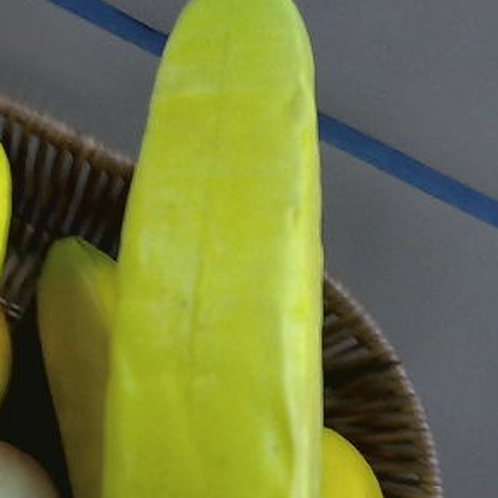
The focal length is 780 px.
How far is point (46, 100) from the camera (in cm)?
31.1
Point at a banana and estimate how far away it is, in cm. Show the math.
Location: (215, 387)
Edges: (117, 308), (320, 308)
Span in pixels = 320 − 117 = 203 px
Physical span ≈ 3.5 cm
Depth = focal length × physical span / span in pixels = 780 × 3.5 / 203 = 13.4 cm
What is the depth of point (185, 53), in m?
0.156
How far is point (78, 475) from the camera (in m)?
0.240
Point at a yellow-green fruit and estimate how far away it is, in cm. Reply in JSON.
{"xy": [75, 293], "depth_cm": 25.4}
